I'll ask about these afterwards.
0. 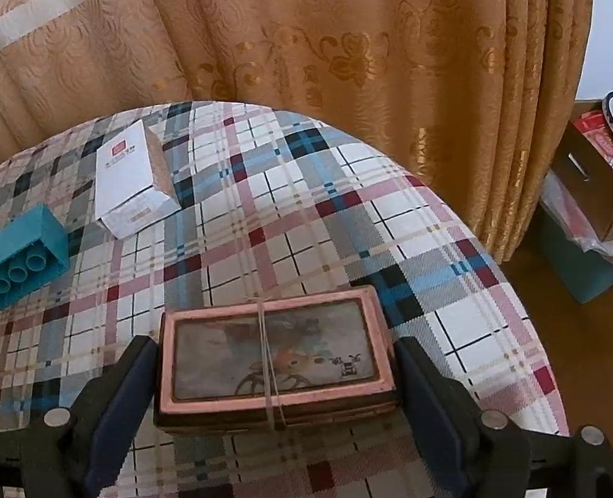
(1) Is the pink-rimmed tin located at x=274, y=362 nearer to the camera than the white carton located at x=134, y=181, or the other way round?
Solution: The pink-rimmed tin
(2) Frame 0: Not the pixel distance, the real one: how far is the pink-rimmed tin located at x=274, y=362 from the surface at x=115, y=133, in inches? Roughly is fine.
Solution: Around 10 inches
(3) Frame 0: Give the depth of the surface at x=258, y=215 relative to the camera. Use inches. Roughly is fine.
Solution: Around 7 inches
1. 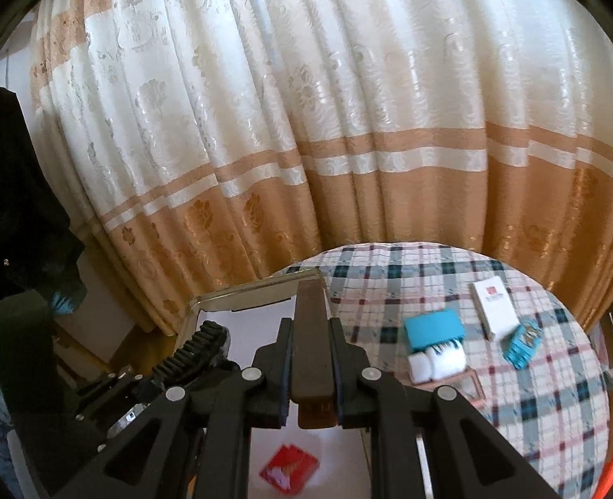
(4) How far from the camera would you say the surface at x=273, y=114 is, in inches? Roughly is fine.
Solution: Around 15 inches
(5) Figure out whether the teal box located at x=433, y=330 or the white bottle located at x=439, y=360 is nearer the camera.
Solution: The white bottle
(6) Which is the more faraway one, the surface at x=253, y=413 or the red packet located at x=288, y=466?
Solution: The red packet located at x=288, y=466
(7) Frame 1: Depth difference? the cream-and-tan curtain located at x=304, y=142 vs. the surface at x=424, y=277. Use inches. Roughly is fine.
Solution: Around 4 inches
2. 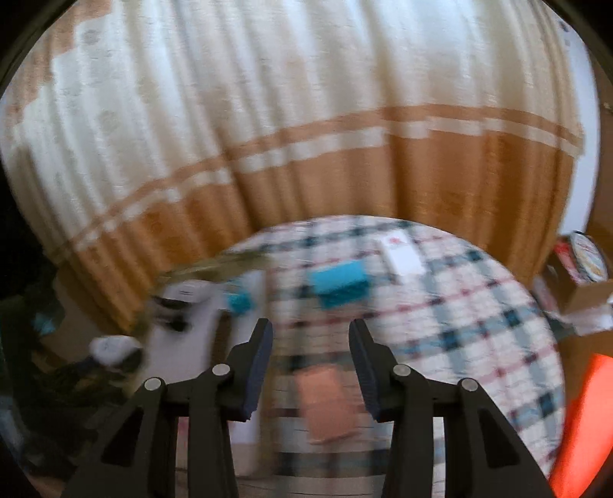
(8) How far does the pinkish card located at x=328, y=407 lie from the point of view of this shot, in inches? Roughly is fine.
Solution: Around 7 inches
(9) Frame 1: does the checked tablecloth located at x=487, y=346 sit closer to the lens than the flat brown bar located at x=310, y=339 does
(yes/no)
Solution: No
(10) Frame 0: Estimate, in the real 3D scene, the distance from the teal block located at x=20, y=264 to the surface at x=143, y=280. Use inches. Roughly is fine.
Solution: Around 3 inches
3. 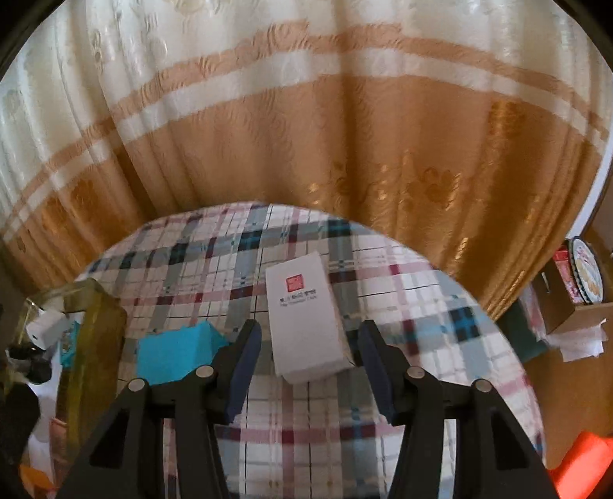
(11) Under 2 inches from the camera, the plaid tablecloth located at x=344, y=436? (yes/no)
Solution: No
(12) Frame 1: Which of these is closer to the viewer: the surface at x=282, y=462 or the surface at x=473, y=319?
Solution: The surface at x=282, y=462
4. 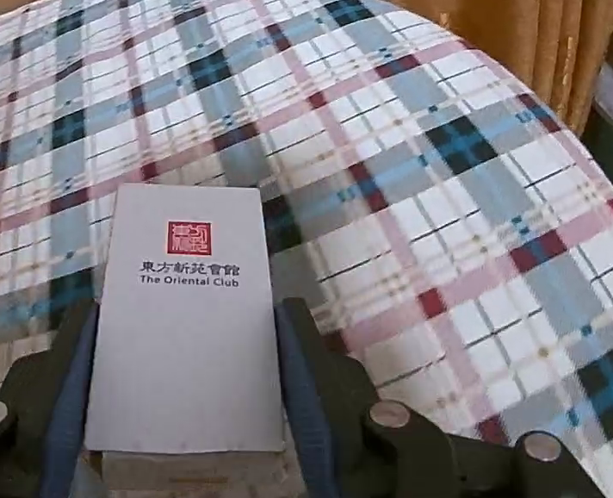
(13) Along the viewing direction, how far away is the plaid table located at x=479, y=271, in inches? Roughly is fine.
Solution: Around 7 inches
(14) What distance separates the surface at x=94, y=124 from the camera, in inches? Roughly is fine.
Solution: Around 10 inches
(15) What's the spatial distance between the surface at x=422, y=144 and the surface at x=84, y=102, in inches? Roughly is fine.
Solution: Around 7 inches
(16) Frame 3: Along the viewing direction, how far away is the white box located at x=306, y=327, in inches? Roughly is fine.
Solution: Around 5 inches
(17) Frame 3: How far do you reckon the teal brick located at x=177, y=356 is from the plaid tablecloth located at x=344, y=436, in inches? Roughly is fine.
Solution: Around 4 inches
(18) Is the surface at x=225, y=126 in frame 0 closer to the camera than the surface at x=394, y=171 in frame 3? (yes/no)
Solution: Yes
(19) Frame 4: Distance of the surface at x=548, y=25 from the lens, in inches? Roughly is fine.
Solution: Around 22 inches
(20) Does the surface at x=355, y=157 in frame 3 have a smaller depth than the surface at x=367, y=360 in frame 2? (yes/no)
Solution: No
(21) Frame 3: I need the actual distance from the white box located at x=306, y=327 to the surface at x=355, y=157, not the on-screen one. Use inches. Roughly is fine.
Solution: Around 10 inches
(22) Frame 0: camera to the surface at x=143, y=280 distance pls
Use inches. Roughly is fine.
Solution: Around 7 inches
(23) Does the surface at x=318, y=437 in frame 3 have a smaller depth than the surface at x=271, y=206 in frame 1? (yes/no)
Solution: Yes
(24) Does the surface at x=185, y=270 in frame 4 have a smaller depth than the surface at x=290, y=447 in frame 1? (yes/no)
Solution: Yes
